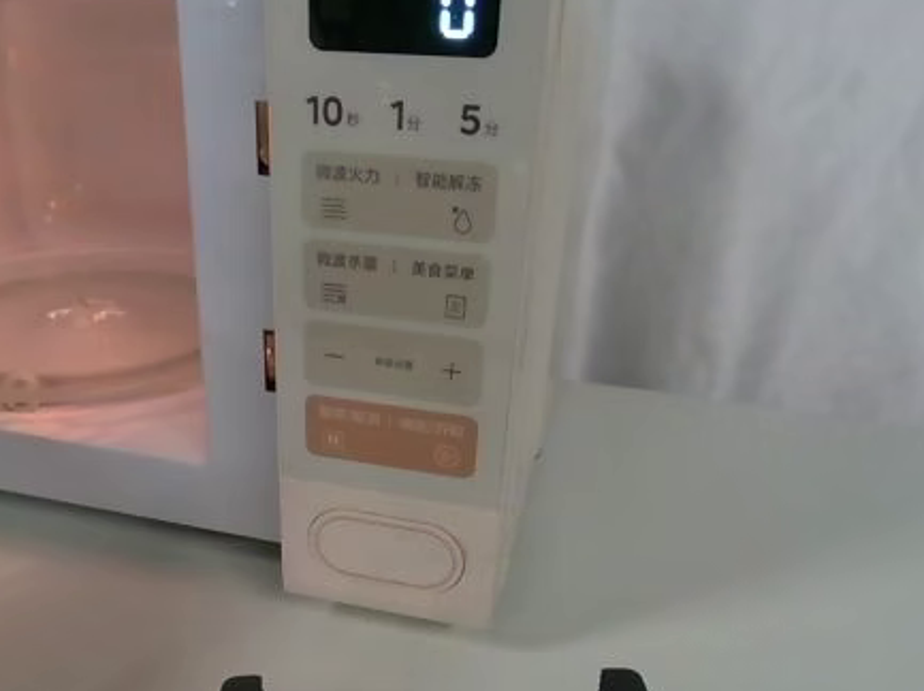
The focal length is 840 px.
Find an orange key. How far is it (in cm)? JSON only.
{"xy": [385, 438], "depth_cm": 28.3}
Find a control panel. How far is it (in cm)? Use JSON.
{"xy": [389, 551], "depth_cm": 30.3}
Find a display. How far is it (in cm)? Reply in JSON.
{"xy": [404, 5], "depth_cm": 22.4}
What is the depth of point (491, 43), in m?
0.223
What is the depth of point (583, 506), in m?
0.410
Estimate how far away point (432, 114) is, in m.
0.234
